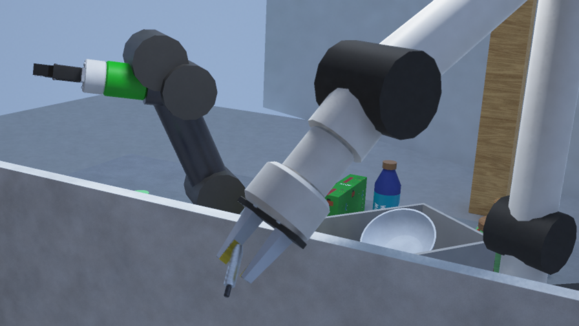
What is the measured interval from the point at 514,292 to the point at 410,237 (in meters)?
0.595

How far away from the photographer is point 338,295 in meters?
0.685

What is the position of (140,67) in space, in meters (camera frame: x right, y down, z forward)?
(-0.264, -0.169, 1.208)

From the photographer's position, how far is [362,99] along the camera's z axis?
2.097 ft

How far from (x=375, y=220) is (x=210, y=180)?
0.333 metres

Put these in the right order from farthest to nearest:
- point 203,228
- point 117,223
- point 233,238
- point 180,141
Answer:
point 180,141, point 117,223, point 203,228, point 233,238

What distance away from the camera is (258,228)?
710 mm

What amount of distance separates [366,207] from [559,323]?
3.415ft

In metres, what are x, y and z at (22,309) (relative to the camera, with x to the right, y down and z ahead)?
(-0.357, 0.196, 0.912)

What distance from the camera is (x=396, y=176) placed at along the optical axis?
142.8 cm

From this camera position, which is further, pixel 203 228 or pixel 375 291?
pixel 203 228

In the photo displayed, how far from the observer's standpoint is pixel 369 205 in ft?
5.409

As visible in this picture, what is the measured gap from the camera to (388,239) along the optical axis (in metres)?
1.208

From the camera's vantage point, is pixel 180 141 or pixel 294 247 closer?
pixel 294 247

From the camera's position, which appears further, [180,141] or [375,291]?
[180,141]

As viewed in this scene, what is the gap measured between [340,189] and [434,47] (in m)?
0.814

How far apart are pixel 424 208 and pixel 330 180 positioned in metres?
0.695

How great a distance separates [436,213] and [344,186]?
27.3 centimetres

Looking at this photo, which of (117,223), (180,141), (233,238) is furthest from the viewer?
(180,141)

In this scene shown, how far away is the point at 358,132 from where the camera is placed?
64.3 centimetres

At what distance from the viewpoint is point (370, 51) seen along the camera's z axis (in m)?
0.655

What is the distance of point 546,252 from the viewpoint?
0.912m

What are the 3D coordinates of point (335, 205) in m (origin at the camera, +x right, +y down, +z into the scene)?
(0.096, 0.089, 1.432)
